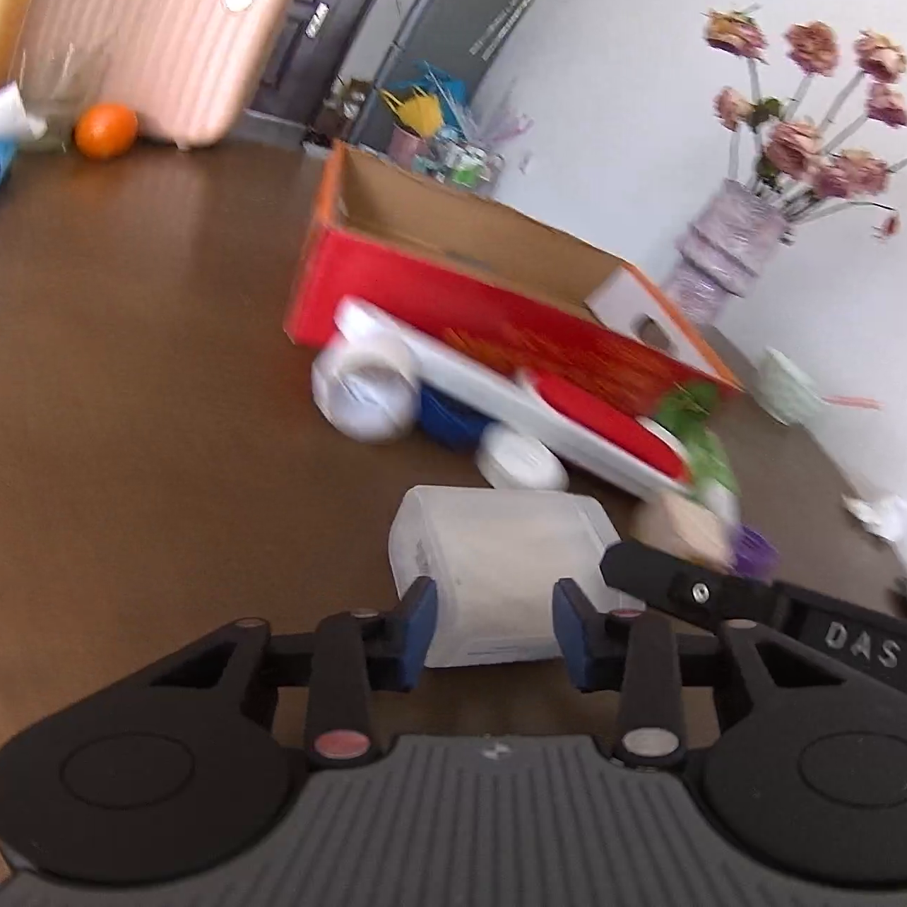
distance the red cardboard box seen at [444, 283] and the white tape roll seen at [366, 382]
Tell me briefly.
Straight line: 78 mm.
is the white tape roll seen at [366, 382] over 90 mm wide
Write 1 for yes and 0 for no.
0
Of the white tape roll seen at [366, 382] and the red cardboard box, which has the smaller depth? Answer in a sentence.
The white tape roll is closer.
distance camera the pink case
Answer in a sentence.
It's roughly 357 mm from the lens.
